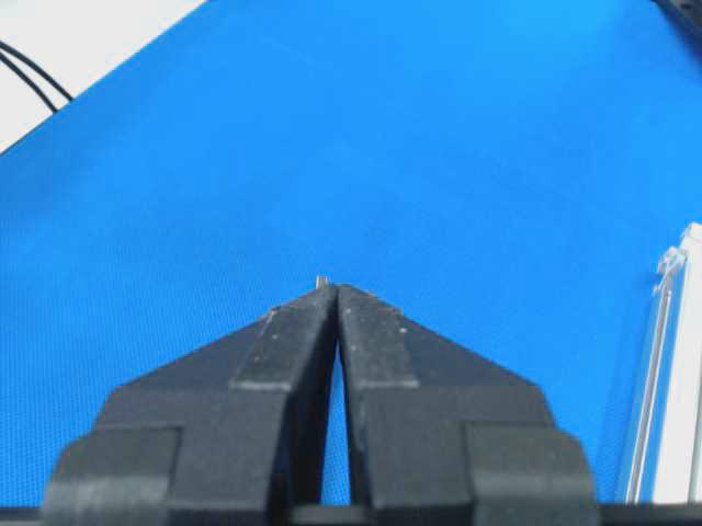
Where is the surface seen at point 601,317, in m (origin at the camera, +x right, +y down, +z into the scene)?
(0.112, 0.019, 0.314)

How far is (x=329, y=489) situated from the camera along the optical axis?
243 millimetres

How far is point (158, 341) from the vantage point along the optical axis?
26.6 cm

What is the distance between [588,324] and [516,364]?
0.044 m

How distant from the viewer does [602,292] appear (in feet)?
1.060

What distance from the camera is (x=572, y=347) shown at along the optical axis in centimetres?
30.0

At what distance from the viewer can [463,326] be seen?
299 mm

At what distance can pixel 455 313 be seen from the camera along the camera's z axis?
302 mm

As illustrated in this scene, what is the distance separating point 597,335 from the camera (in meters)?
0.306

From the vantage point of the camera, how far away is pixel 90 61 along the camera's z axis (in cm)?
38.6

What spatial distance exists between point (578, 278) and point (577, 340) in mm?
35

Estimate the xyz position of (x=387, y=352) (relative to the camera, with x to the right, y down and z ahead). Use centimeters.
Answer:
(0.6, 1.1, 9.7)

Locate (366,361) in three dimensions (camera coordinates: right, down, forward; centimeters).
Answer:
(0.3, 1.1, 9.3)

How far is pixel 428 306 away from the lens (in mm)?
301

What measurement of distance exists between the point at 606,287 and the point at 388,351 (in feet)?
0.832

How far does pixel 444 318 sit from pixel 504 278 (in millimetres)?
37
